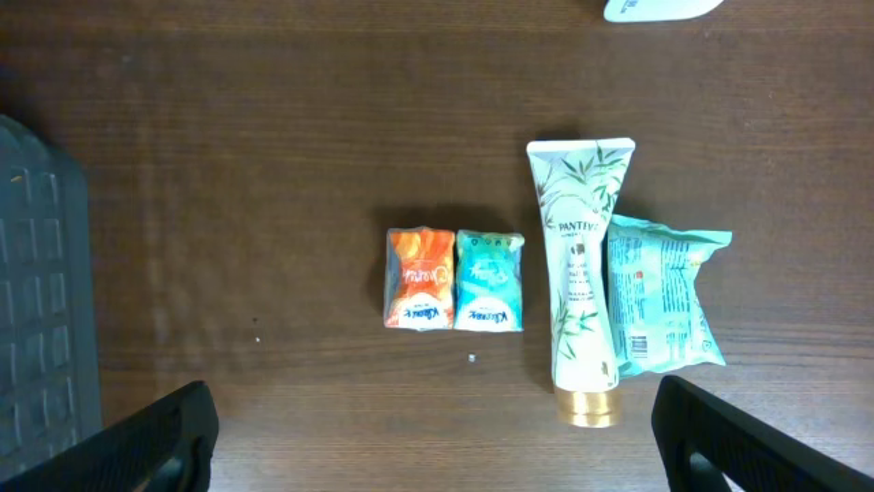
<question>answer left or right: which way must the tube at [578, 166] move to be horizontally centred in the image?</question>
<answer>Left.</answer>
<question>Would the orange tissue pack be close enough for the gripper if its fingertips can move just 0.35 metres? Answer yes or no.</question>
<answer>Yes.</answer>
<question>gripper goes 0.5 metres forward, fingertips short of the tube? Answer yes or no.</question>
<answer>No.</answer>
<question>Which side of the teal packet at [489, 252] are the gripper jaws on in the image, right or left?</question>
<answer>Left.</answer>
